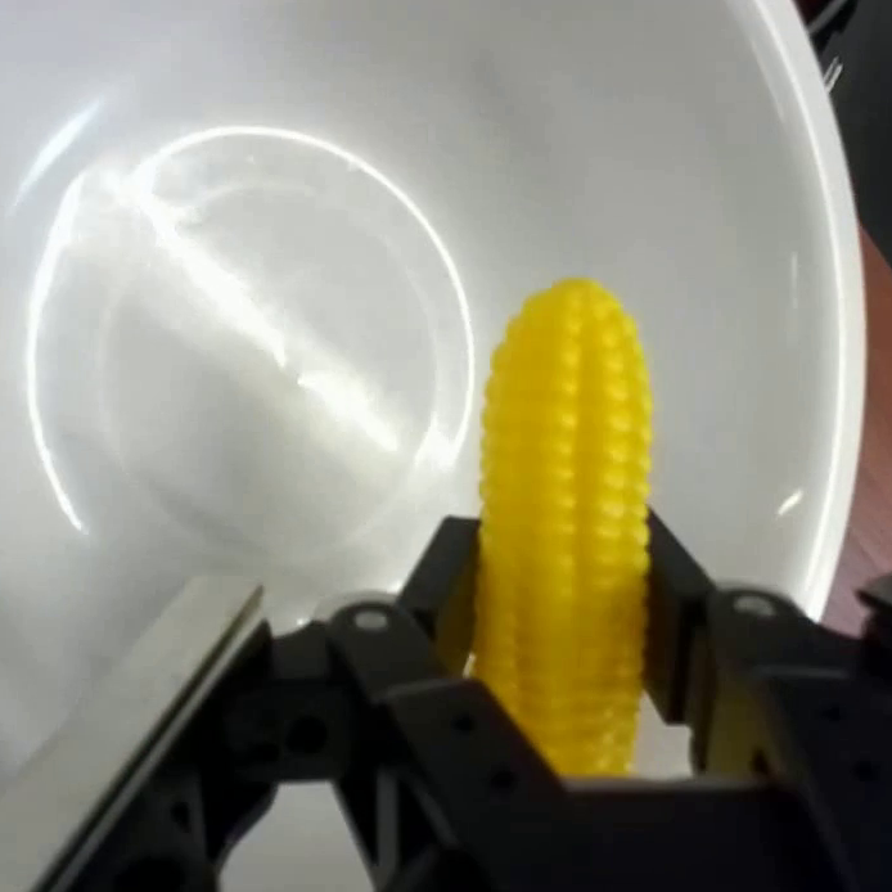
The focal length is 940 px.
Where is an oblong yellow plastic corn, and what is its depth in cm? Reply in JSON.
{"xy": [567, 393], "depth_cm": 14.9}
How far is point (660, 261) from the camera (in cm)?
20.5
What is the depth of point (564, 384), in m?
0.15
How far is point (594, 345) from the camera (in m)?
0.15
